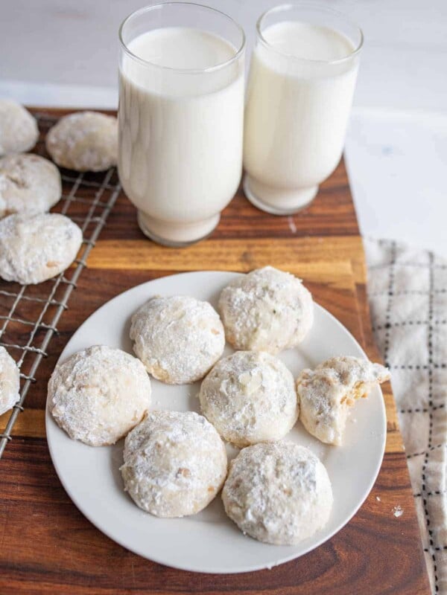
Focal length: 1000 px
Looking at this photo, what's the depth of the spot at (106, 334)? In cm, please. 60.2
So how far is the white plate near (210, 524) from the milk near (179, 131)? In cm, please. 23.0
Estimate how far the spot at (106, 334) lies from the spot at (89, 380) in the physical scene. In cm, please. 5.4
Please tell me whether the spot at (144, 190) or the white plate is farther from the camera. spot at (144, 190)
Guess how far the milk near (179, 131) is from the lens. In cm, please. 59.5
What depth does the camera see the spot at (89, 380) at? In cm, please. 55.3
